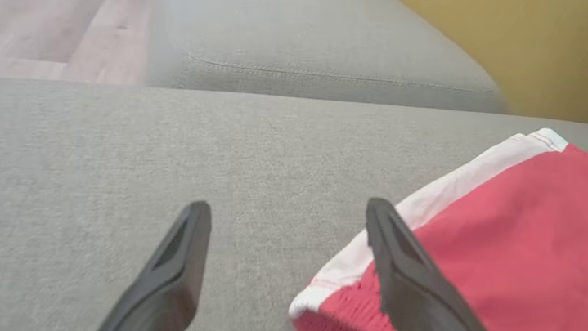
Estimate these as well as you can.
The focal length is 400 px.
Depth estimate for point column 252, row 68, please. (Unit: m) About 0.529 metres from the camera.
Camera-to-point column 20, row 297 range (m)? 0.170 metres.
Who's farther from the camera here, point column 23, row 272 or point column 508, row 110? It's point column 508, row 110.
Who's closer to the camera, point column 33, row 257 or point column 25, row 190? Looks like point column 33, row 257.
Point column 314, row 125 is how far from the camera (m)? That's 0.347 metres.
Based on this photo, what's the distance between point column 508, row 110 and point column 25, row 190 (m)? Somewhere around 0.734 metres.
